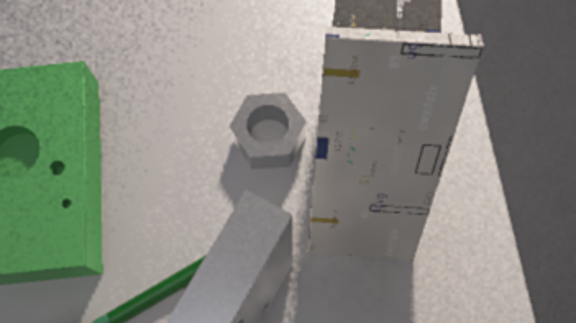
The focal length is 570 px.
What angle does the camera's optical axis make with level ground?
Approx. 69 degrees.
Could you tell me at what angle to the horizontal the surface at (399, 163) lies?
Approx. 65 degrees.
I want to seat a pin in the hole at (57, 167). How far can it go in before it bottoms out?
Approx. 0.4 in.
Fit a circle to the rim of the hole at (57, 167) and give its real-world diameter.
Approx. 0.3 in.
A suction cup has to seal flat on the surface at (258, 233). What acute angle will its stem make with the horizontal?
Approx. 90 degrees.
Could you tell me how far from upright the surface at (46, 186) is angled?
Approx. 90 degrees.
